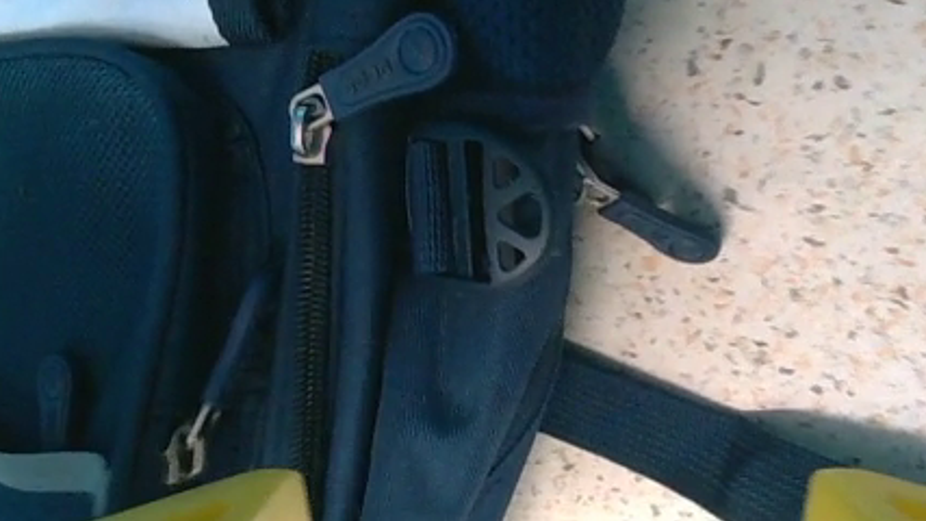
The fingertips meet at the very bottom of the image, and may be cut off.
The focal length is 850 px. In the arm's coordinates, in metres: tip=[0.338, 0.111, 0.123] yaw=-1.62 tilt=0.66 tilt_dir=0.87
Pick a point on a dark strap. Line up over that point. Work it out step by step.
Dark strap: pixel (671, 435)
Going straight down, the gripper lands at: (820, 314)
Offset right in the picture: about -0.035 m
Offset up in the picture: about -0.034 m
Picture right, in the arm's axes = (cos(yaw), sin(yaw)) = (cos(-1.62), sin(-1.62)) = (-0.049, -0.999)
Picture up, in the arm's axes = (-sin(yaw), cos(yaw)) = (0.999, -0.049)
Move = offset right * picture right + offset up * picture up = -0.035 * (-0.049, -0.999) + (-0.034) * (0.999, -0.049) = (-0.032, 0.037) m
New position = tip + move = (0.338, 0.111) + (-0.032, 0.037) = (0.306, 0.148) m
Distance to move = sqrt((-0.032)^2 + 0.037^2) = 0.049 m
Already lined up (within 0.02 m)? 0.049 >= 0.02, so no
